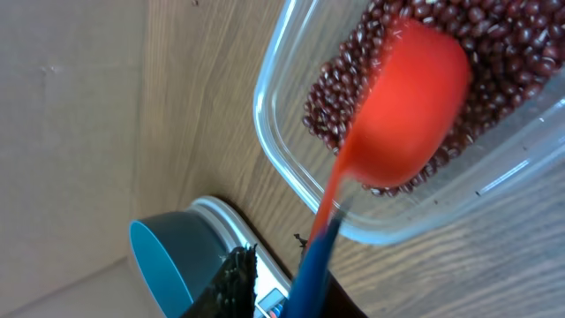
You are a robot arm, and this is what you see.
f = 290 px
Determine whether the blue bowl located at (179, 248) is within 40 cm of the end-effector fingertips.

Yep.

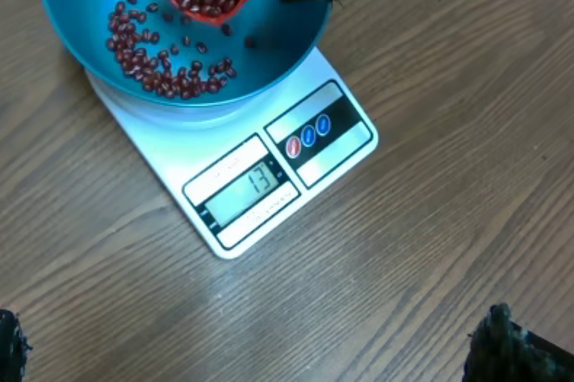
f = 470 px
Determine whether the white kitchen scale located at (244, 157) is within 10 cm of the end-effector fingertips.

Nope.

